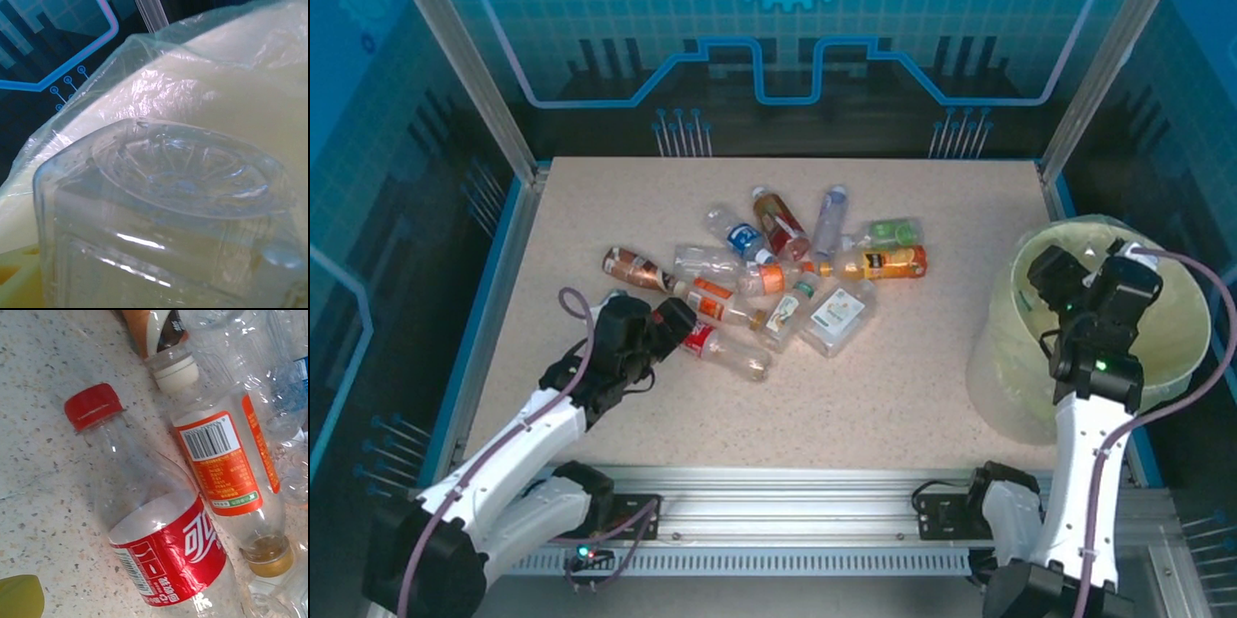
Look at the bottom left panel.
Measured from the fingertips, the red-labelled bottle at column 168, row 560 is 2.6 inches away.
